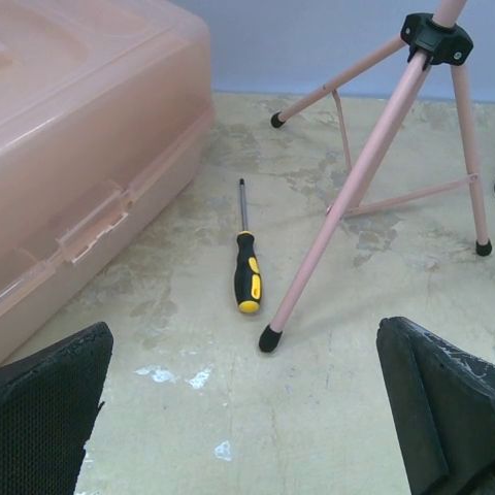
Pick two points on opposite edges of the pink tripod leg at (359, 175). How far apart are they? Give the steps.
True span ≈ 30.8 cm
Endpoints: (264, 352), (425, 56)
Span in pixels = √((425 − 264)² + (352 − 56)²) = 337 px
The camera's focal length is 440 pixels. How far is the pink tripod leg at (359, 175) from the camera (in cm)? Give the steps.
Distance from the camera = focal length × true span ÷ span in pixels = 440 × 30.8 ÷ 337 = 40.2 cm
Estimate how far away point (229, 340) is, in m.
0.459
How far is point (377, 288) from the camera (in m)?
0.536
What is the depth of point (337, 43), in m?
0.706
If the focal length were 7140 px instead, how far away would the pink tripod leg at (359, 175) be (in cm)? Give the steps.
Distance from the camera = focal length × true span ÷ span in pixels = 7140 × 30.8 ÷ 337 = 652.6 cm
